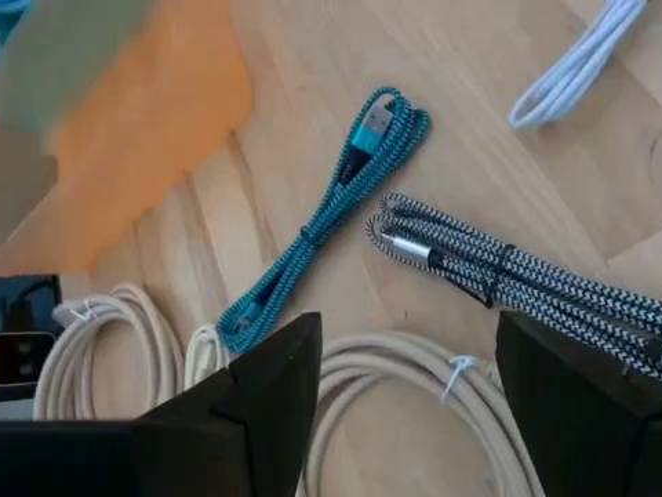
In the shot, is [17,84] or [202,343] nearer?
[202,343]

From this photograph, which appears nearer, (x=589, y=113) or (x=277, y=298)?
(x=589, y=113)

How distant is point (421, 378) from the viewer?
0.183 metres

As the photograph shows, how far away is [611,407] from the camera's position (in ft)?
0.199

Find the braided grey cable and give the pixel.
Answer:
(542, 298)

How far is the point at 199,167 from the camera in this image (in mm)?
323

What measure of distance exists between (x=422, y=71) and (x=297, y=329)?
0.593 feet

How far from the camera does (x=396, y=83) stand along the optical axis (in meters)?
0.236

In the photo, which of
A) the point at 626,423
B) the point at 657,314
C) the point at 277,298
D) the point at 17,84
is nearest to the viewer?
the point at 626,423

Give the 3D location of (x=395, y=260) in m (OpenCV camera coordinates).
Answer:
(0.032, 0.006, 0.218)

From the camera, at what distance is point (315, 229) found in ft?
0.764

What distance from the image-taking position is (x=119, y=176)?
0.304m

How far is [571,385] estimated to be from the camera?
0.070 meters

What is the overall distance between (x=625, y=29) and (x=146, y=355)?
303 millimetres

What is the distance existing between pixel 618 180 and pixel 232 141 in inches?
9.14

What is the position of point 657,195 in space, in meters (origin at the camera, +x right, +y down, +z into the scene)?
(0.122, -0.020, 0.157)

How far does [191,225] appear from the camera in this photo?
0.317 metres

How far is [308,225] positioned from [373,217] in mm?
41
